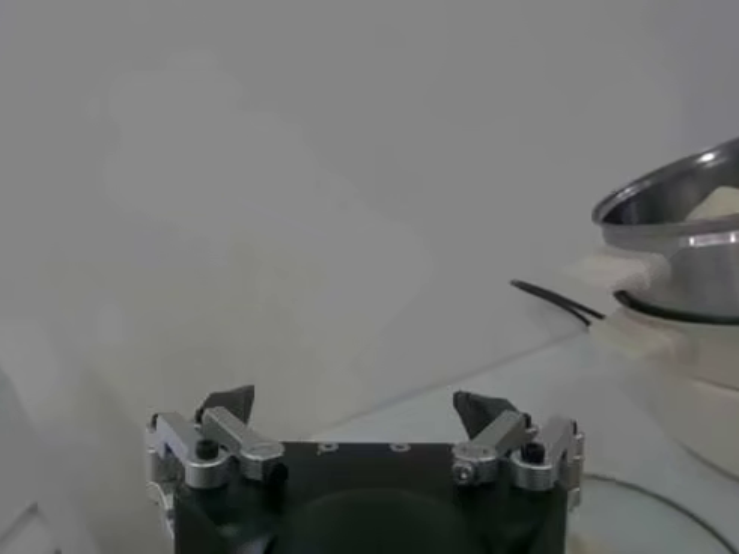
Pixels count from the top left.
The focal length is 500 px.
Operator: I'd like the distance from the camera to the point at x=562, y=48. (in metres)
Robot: 0.668
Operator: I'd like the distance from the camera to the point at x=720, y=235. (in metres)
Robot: 0.344
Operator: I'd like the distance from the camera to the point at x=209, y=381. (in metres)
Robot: 0.735
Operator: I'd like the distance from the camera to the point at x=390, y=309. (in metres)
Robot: 0.727
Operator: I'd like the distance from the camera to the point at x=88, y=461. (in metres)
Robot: 0.753
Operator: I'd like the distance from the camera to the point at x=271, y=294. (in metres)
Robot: 0.712
